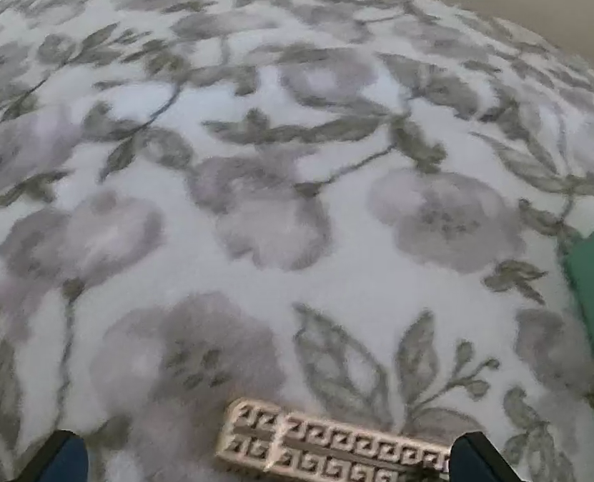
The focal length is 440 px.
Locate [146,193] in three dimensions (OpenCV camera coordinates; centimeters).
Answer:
(-6.1, -2.1, 17.3)

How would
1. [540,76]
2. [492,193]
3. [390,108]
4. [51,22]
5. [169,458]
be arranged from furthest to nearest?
1. [540,76]
2. [51,22]
3. [390,108]
4. [492,193]
5. [169,458]

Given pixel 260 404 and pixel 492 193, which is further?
pixel 492 193

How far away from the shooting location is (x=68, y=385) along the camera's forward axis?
12.4 centimetres

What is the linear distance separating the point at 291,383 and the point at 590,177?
0.23 m

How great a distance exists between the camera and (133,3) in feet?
0.92

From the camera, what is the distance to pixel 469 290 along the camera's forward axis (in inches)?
6.63

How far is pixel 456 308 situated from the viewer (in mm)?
162

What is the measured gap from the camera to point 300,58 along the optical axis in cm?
23.2

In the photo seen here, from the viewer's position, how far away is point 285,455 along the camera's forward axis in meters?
0.11

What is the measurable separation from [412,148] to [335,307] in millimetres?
100

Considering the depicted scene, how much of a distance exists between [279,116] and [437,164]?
0.08 metres

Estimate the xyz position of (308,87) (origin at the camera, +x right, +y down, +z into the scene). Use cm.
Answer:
(0.7, -8.1, 22.1)

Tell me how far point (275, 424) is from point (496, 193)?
15.9cm

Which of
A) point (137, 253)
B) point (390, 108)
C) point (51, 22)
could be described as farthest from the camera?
point (51, 22)

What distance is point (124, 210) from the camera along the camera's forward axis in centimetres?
16.7

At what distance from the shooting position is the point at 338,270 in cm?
16.4

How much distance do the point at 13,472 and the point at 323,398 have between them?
10.6cm

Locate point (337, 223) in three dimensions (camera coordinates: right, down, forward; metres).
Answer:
(0.016, -0.007, 0.177)

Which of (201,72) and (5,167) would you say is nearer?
(5,167)

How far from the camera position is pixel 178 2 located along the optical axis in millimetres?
283

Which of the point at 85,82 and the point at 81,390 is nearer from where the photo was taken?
the point at 81,390

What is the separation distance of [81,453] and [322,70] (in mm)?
208
